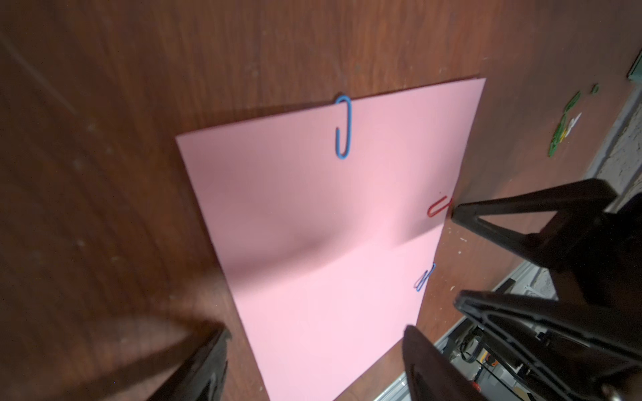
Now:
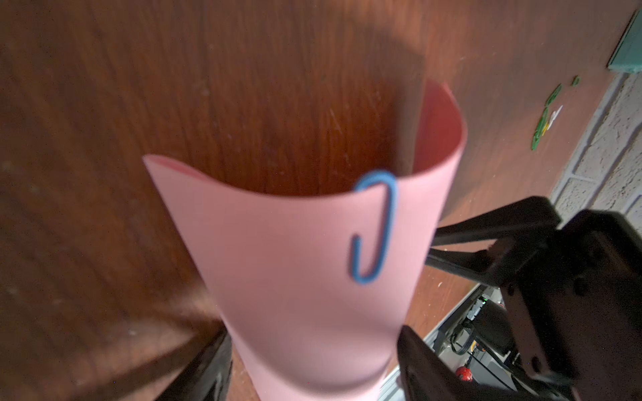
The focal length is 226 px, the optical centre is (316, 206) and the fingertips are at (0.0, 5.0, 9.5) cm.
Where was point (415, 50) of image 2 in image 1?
[441, 48]
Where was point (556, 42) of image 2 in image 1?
[576, 49]
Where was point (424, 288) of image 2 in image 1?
[436, 290]
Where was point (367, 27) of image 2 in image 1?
[399, 24]
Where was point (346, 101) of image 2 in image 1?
[375, 91]
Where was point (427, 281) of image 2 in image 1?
[439, 284]
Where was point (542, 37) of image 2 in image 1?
[563, 43]
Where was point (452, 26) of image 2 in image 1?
[476, 26]
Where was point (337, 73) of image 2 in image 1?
[370, 64]
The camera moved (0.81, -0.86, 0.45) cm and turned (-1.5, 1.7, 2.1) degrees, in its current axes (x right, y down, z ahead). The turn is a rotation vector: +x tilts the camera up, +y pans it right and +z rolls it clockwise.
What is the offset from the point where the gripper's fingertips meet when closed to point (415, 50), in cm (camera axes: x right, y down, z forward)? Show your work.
In image 1: (441, 48)
Lens distortion: small
With the camera's turn undone = (441, 48) rotated by (1.5, -1.7, -2.1) degrees = (429, 37)
Parallax in x = 429 - 415 = 14 px
Pixels from centre = 429 - 316 = 113 px
Depth = (focal length * move right - pixels from centre * move ahead) / parallax = (226 * 0.81 - 113 * 0.45) / 14 = (183.06 - 50.85) / 14 = 132.21 / 14 = 9.4 cm
Right of the camera: about 4.2 cm
Down from the camera: about -6.1 cm
Offset = (right, down, depth) - fingertips = (4.2, -6.1, 9.4) - (0.0, 5.0, 9.5) = (4.2, -11.1, -0.1) cm
If I closed now, would that point be between the fingertips? no
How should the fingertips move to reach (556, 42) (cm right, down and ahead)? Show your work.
In image 1: (576, 49)
Lens distortion: small
With the camera's turn undone = (576, 49) rotated by (1.5, -1.7, -2.1) degrees = (560, 36)
Parallax in y = 36 - 42 = -6 px, too small to triangulate
Depth: about 16.8 cm
Right of the camera: about 17.9 cm
Down from the camera: about -11.5 cm
Offset = (right, down, depth) - fingertips = (17.9, -11.5, 16.8) - (0.0, 5.0, 9.5) = (17.9, -16.5, 7.3) cm
If I closed now, would that point be between the fingertips? no
